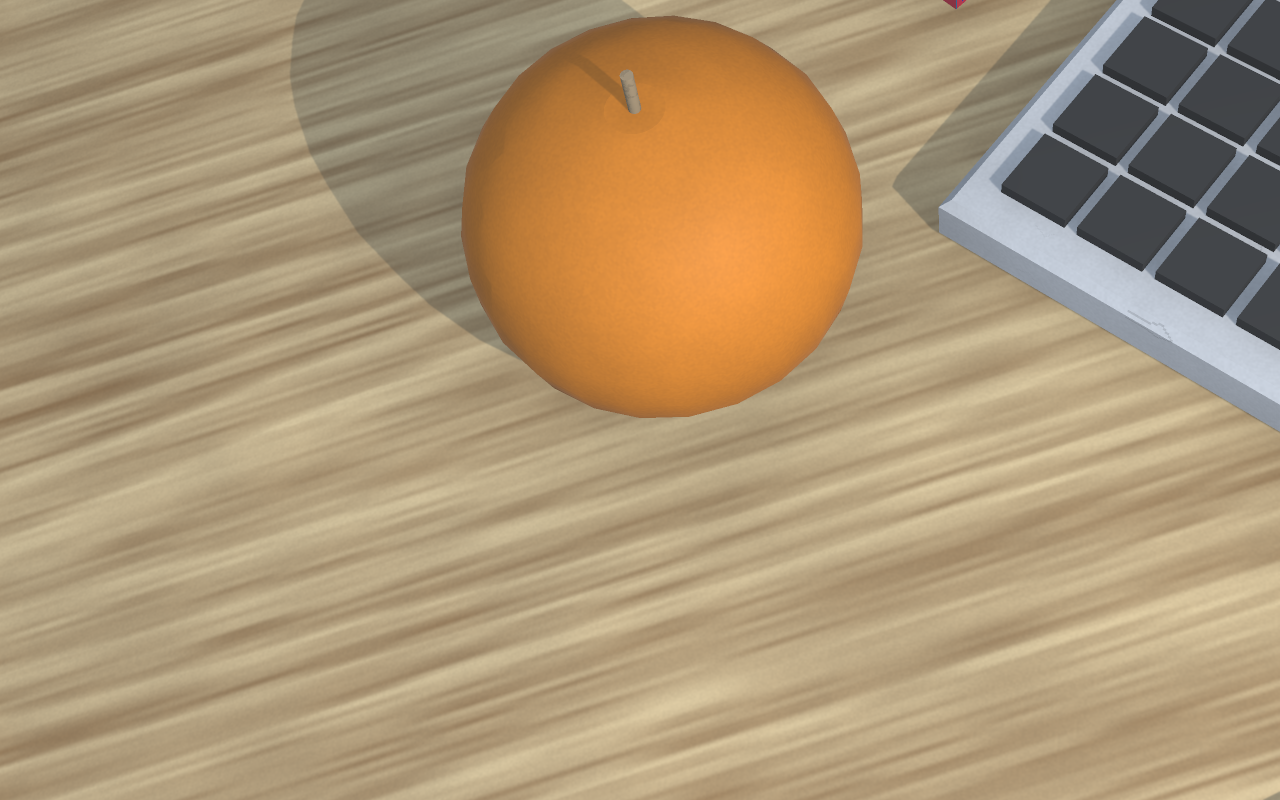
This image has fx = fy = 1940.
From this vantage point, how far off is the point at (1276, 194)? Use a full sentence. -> The point at (1276, 194) lies at roughly 40.3 centimetres from the camera.
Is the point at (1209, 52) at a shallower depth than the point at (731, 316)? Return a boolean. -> False
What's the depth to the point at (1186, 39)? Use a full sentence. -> From the viewpoint of this photo, the point at (1186, 39) is 42.4 centimetres away.
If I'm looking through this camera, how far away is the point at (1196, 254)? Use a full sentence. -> In camera coordinates, the point at (1196, 254) has a depth of 39.9 centimetres.
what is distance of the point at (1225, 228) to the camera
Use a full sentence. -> The camera is separated from the point at (1225, 228) by 40.4 centimetres.
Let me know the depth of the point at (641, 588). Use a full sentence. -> Seen from the camera, the point at (641, 588) lies at a depth of 40.1 centimetres.
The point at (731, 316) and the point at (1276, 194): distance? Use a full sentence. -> The straight-line distance between the point at (731, 316) and the point at (1276, 194) is 12.4 centimetres.
